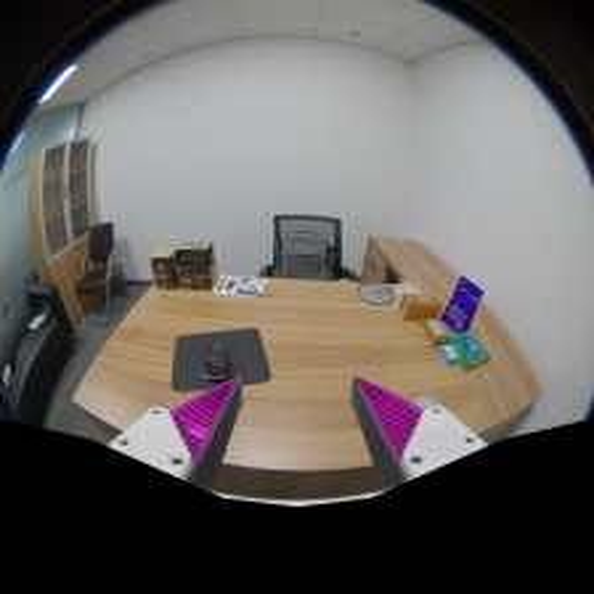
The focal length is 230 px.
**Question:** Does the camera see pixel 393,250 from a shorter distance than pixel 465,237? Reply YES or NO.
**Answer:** NO

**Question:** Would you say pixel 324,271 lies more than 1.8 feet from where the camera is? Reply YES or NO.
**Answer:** YES

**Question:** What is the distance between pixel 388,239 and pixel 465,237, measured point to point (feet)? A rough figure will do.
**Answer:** 2

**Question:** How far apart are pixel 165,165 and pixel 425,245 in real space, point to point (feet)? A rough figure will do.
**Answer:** 8

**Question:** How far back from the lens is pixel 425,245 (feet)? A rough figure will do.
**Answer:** 5

